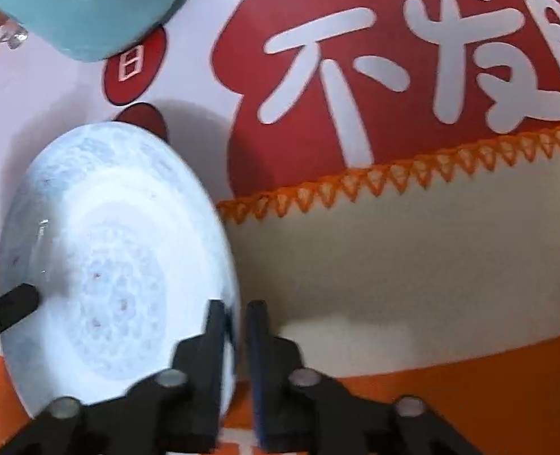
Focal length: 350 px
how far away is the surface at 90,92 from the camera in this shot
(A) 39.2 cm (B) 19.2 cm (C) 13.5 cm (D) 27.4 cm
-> B
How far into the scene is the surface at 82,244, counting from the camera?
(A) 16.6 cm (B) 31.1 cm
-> A
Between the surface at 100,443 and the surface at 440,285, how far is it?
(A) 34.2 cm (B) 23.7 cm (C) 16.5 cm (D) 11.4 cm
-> D
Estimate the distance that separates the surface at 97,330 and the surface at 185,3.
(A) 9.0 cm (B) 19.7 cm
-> B
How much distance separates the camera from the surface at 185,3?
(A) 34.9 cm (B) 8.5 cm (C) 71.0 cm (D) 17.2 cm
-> D
